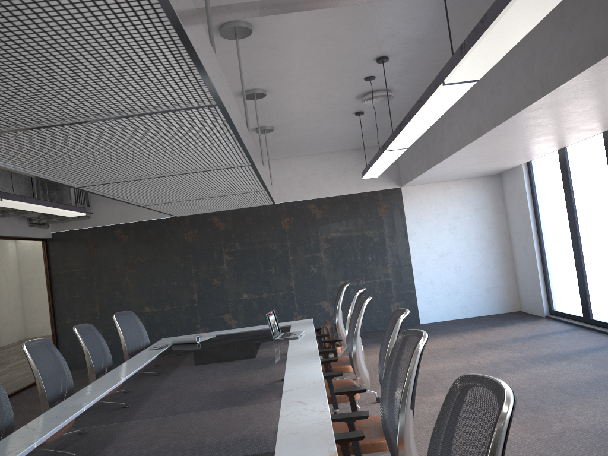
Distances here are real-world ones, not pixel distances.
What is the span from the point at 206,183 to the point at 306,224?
5.09 m

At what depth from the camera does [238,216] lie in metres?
9.70

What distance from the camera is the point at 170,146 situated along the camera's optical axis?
10.2 ft

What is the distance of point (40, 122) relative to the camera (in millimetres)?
2303

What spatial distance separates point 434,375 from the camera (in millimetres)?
6027

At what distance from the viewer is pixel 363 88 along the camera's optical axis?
19.7 ft

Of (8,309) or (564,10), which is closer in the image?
(564,10)

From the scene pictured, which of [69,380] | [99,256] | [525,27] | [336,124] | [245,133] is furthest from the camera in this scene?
[99,256]

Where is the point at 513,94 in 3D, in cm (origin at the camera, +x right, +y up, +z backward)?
(182, 116, -457)

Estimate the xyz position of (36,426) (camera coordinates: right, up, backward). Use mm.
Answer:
(-1649, -1221, -3246)

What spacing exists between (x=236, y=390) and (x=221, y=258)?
20.7 ft

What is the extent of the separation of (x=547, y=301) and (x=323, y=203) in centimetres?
416

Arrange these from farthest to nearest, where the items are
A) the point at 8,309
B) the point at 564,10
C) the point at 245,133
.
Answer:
the point at 8,309, the point at 564,10, the point at 245,133

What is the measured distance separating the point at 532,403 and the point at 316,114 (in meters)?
4.18

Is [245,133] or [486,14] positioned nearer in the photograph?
[486,14]

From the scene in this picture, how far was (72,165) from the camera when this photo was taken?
3.25m

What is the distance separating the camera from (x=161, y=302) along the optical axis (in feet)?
31.6

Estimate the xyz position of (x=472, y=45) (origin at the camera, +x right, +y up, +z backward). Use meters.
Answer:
(0.81, 0.88, -2.53)

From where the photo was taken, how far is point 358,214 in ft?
31.9

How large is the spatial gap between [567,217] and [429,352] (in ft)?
9.41

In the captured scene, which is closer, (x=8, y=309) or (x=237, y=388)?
(x=237, y=388)

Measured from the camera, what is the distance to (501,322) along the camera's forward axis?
8802 millimetres

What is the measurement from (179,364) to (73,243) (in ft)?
19.5
